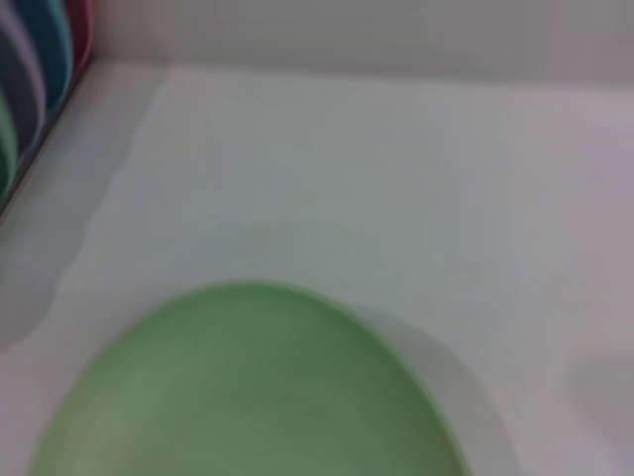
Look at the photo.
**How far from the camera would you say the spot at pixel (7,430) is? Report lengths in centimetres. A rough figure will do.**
~31 centimetres.

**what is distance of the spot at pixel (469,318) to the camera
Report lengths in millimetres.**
~301 millimetres.

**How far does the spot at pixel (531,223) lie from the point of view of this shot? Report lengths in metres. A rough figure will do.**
~0.32 metres.

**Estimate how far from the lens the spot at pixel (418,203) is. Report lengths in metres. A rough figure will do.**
~0.34 metres.

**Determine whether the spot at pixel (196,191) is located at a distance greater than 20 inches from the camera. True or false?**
False.

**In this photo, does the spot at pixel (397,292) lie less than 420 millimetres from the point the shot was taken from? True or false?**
True.

